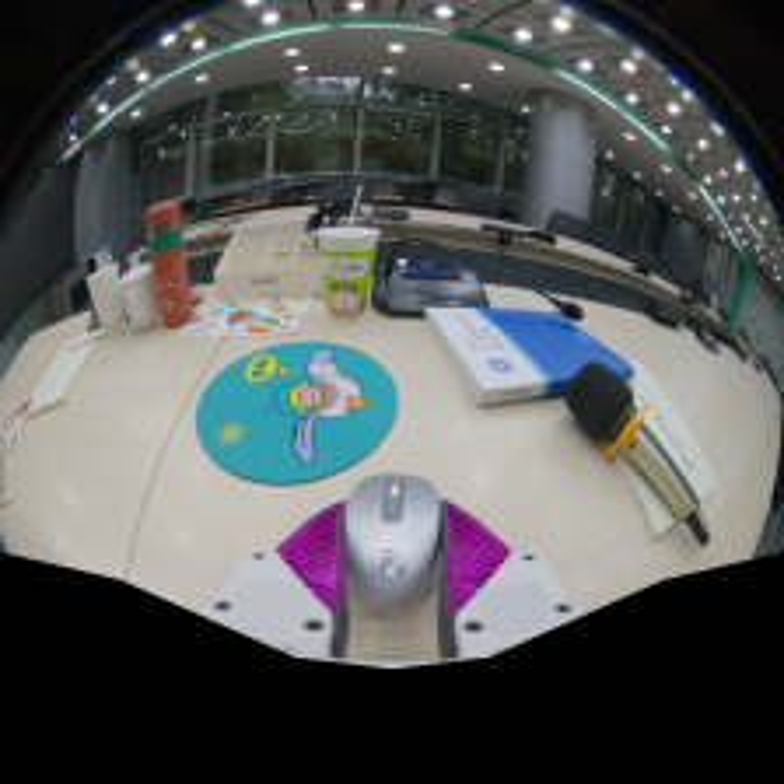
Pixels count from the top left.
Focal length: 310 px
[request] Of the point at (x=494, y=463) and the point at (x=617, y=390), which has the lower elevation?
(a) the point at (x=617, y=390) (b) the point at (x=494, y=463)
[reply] b
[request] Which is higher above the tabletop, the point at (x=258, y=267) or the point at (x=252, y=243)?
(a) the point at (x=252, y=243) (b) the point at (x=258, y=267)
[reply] a
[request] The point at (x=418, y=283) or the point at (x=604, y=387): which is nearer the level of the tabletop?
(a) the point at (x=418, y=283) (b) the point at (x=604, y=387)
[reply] a
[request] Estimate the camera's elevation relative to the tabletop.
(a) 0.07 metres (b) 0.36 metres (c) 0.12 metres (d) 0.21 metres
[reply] d
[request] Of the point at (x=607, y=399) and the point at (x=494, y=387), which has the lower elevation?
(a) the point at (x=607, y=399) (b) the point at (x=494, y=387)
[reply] b
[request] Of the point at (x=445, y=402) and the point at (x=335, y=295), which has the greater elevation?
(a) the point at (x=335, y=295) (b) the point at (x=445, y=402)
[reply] a
